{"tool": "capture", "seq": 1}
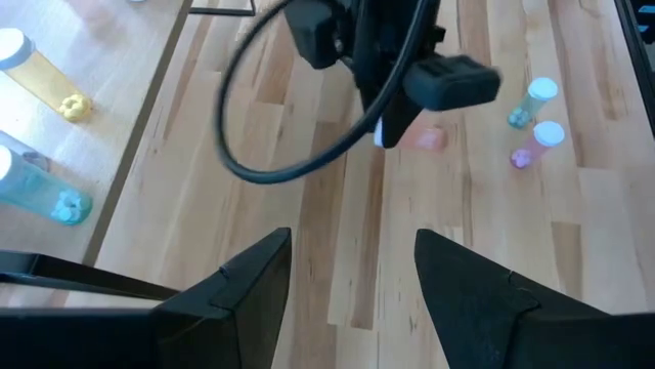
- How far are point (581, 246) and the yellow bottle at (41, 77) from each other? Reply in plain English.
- Best guess: 48.5 cm.
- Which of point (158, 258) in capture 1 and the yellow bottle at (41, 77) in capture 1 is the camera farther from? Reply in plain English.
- Point (158, 258) in capture 1 is deeper.
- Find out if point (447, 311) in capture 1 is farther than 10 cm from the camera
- nope
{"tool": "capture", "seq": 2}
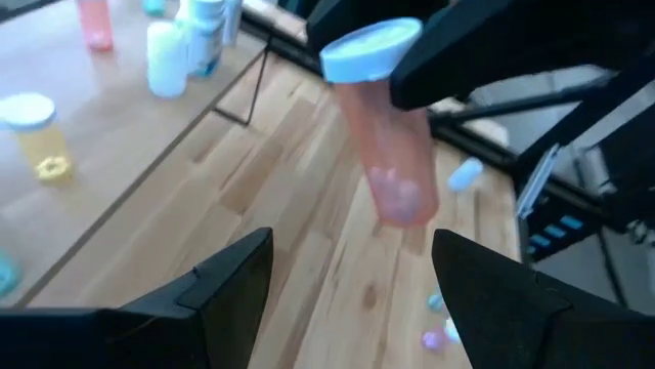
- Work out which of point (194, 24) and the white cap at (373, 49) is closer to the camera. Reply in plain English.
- That's the white cap at (373, 49).
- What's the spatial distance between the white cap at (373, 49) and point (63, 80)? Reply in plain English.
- Roughly 32.4 cm in a straight line.
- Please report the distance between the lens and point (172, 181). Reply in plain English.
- 43.5 cm, roughly.
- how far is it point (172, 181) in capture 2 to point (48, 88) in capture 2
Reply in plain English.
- approx 17.5 cm
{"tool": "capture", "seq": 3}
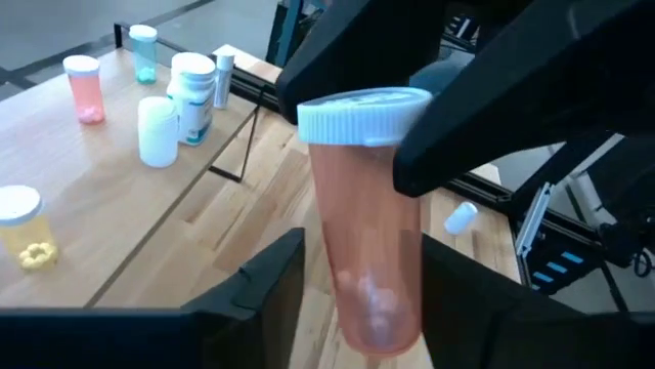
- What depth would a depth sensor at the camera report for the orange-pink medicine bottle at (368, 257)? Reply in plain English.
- 8.3 cm, roughly.
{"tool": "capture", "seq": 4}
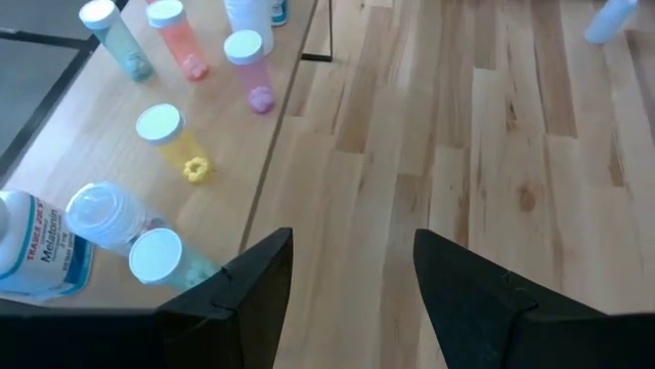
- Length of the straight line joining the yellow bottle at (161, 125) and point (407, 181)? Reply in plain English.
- It comes to 28.4 cm.
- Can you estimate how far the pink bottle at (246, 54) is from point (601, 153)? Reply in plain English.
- Roughly 43.6 cm.
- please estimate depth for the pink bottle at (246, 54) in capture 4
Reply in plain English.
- That's 21.9 cm.
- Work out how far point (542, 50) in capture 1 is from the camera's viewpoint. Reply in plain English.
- The camera is 44.6 cm from point (542, 50) in capture 1.
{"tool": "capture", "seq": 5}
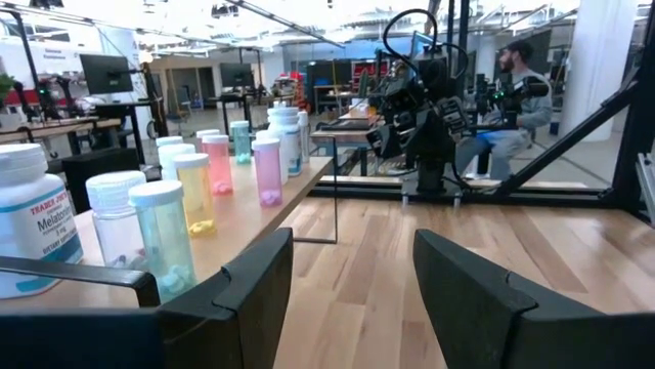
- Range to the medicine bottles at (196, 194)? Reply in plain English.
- About 25.3 cm.
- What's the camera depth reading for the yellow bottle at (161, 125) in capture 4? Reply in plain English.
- Looks like 19.5 cm.
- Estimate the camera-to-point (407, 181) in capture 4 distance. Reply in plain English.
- Somewhere near 40.2 cm.
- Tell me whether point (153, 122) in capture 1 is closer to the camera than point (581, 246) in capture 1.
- nope
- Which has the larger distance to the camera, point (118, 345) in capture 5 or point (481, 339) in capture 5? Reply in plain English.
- Point (481, 339) in capture 5, I'd say.
